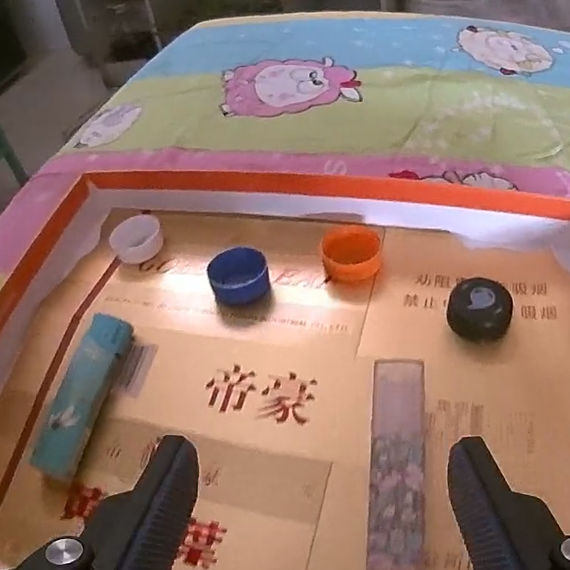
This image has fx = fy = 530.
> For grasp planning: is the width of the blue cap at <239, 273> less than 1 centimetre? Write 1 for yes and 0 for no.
0
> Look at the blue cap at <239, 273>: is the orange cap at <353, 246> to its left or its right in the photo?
right
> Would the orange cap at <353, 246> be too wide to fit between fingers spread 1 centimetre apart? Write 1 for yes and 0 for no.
1
